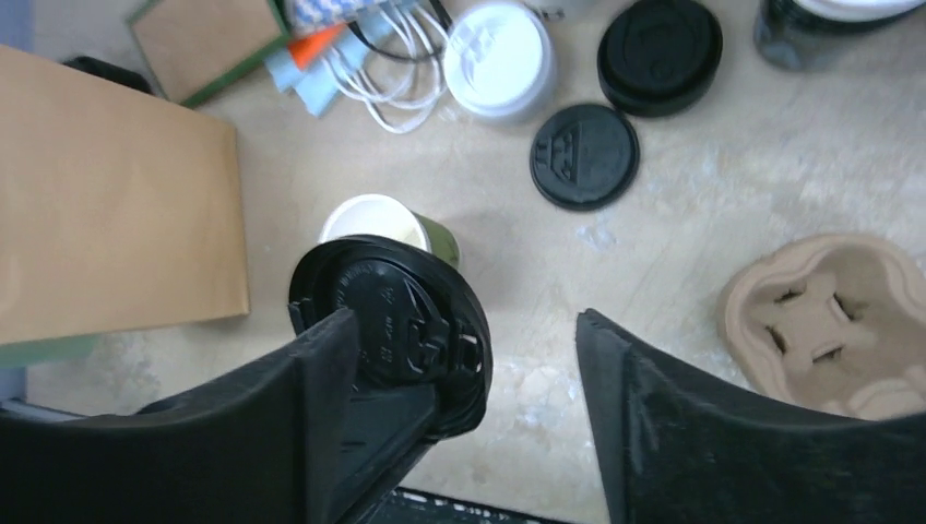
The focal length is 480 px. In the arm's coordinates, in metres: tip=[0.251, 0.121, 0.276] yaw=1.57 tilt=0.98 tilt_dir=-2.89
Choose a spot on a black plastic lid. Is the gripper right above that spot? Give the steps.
Black plastic lid: at (365, 273)
Where the gripper would land: (478, 316)
Offset right in the picture ≈ -0.046 m
Offset up in the picture ≈ 0.015 m
Picture right, in the arm's axes = (cos(yaw), sin(yaw)) = (cos(1.57), sin(1.57)) = (0.001, 1.000)
Picture up, in the arm's axes = (-sin(yaw), cos(yaw)) = (-1.000, 0.001)
Move = offset right * picture right + offset up * picture up = -0.046 * (0.001, 1.000) + 0.015 * (-1.000, 0.001) = (-0.015, -0.046) m
Goal = tip + move = (0.251, 0.121) + (-0.015, -0.046) = (0.236, 0.075) m
Length of the move = sqrt((-0.015)^2 + (-0.046)^2) = 0.048 m
Lined up (within 0.02 m)? 0.048 >= 0.02, so no
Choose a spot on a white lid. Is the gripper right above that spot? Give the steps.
White lid: at (493, 59)
Where the gripper would land: (478, 316)
Offset right in the picture ≈ -0.061 m, after correcting for the viewing angle (in raw pixels, the point is right of the landing spot)
Offset up in the picture ≈ 0.192 m
Picture right, in the arm's axes = (cos(yaw), sin(yaw)) = (cos(1.57), sin(1.57)) = (0.001, 1.000)
Picture up, in the arm's axes = (-sin(yaw), cos(yaw)) = (-1.000, 0.001)
Move = offset right * picture right + offset up * picture up = -0.061 * (0.001, 1.000) + 0.192 * (-1.000, 0.001) = (-0.192, -0.061) m
Goal = tip + move = (0.251, 0.121) + (-0.192, -0.061) = (0.059, 0.060) m
Length of the move = sqrt((-0.192)^2 + (-0.061)^2) = 0.201 m
Lined up (within 0.02 m)? 0.201 >= 0.02, so no
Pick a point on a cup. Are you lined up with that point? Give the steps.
Cup: at (371, 213)
Where the gripper would land: (478, 316)
Offset right in the picture ≈ -0.136 m
Offset up in the picture ≈ 0.065 m
Picture right, in the arm's axes = (cos(yaw), sin(yaw)) = (cos(1.57), sin(1.57)) = (0.001, 1.000)
Picture up, in the arm's axes = (-sin(yaw), cos(yaw)) = (-1.000, 0.001)
Move = offset right * picture right + offset up * picture up = -0.136 * (0.001, 1.000) + 0.065 * (-1.000, 0.001) = (-0.065, -0.136) m
Goal = tip + move = (0.251, 0.121) + (-0.065, -0.136) = (0.186, -0.015) m
Length of the move = sqrt((-0.065)^2 + (-0.136)^2) = 0.151 m
Lined up (within 0.02 m)? 0.151 >= 0.02, so no
